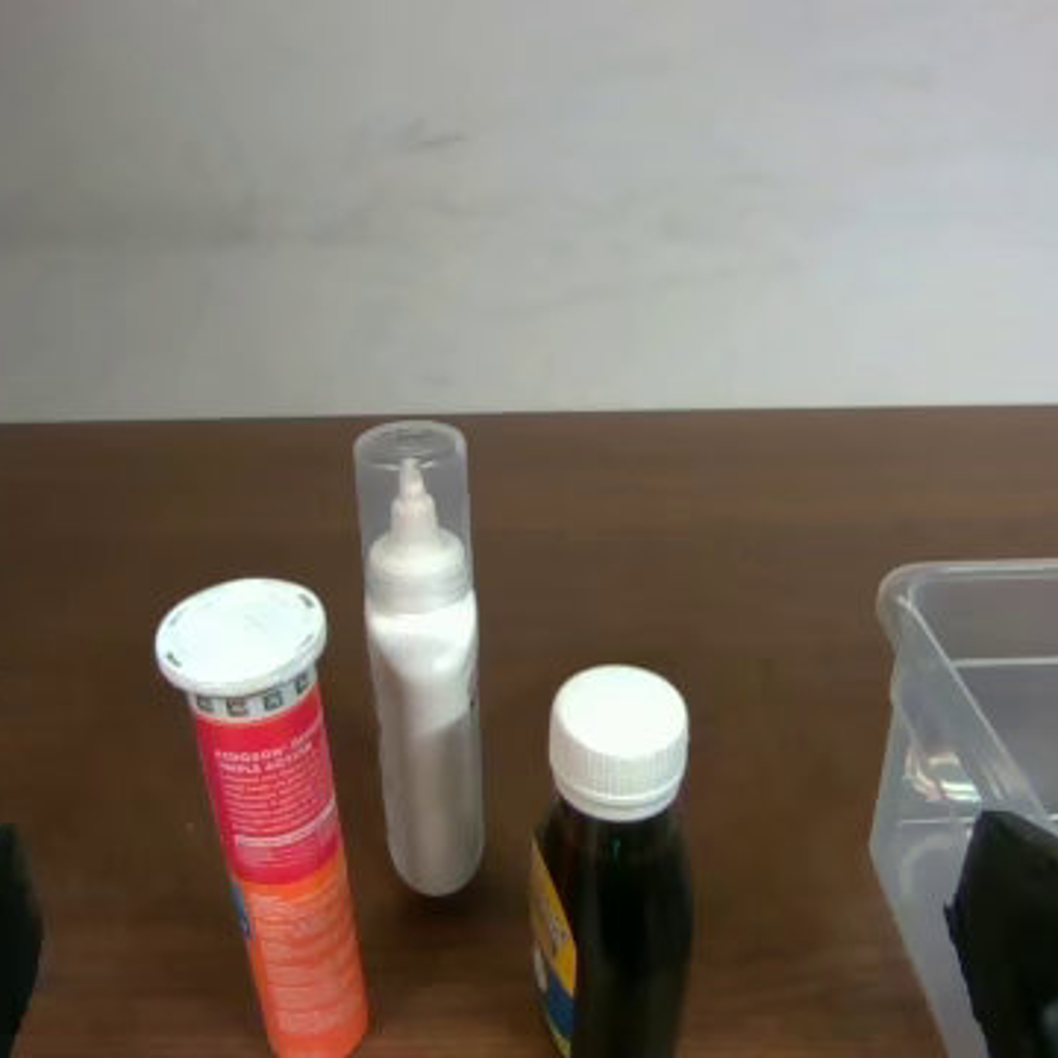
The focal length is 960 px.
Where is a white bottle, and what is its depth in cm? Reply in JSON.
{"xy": [421, 598], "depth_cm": 25.4}
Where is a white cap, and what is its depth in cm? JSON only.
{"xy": [615, 724], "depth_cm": 20.1}
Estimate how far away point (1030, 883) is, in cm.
8.3
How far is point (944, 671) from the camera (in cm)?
24.0
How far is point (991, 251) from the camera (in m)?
0.57
